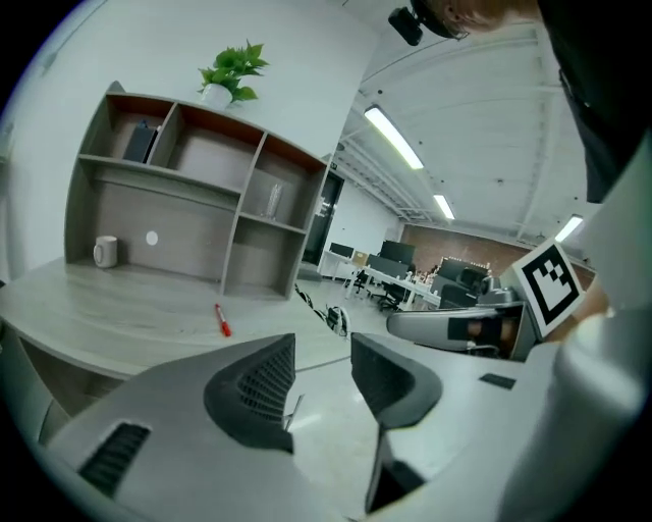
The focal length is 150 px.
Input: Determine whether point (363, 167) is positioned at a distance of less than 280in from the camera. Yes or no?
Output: Yes.
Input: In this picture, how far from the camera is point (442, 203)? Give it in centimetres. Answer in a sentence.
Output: The camera is separated from point (442, 203) by 276.2cm.
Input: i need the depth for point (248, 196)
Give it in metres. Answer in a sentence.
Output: Point (248, 196) sits 0.524m from the camera.
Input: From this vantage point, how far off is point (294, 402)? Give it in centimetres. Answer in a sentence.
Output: From where the picture was taken, point (294, 402) is about 22.6cm away.
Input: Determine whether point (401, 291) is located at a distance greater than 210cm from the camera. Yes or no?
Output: Yes.
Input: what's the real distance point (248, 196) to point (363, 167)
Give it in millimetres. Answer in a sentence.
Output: From point (248, 196) to point (363, 167) it is 3435mm.
